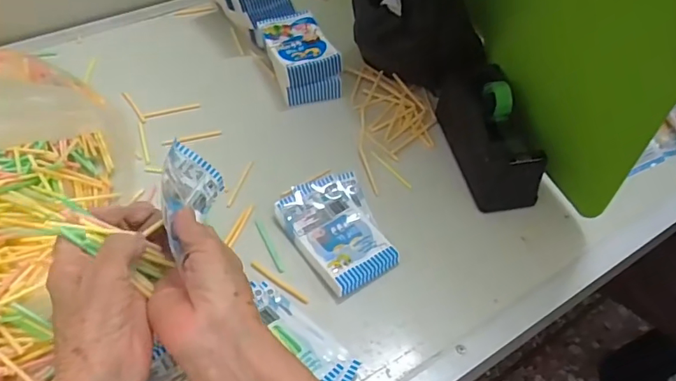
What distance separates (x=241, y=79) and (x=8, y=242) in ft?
1.025

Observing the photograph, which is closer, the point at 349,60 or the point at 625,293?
the point at 349,60

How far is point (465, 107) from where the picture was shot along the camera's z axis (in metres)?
0.513

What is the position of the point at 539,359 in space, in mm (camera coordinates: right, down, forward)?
(428, 359, 1076)

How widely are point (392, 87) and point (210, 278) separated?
1.215 ft

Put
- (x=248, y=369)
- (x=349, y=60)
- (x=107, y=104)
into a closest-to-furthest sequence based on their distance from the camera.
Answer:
(x=248, y=369) → (x=107, y=104) → (x=349, y=60)

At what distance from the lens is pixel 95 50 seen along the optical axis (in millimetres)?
640

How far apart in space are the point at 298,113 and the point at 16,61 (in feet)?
1.019

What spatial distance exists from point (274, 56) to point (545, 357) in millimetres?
878

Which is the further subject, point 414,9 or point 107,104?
point 107,104

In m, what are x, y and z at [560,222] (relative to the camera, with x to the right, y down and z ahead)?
(0.220, 0.032, 0.497)

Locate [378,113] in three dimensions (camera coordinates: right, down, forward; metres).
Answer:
(0.047, -0.089, 0.585)

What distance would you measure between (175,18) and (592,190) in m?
0.564

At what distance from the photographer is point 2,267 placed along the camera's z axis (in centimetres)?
43.5

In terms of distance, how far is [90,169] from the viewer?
1.669ft

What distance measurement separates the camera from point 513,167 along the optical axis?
465 millimetres

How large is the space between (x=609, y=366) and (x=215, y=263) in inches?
38.21

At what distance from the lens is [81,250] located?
1.135 feet

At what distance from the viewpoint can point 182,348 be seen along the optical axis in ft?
1.014

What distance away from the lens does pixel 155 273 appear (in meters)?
0.383

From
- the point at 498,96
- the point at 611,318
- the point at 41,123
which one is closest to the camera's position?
the point at 41,123

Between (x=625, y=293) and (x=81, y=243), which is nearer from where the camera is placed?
(x=81, y=243)

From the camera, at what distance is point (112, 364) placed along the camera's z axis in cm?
29.5
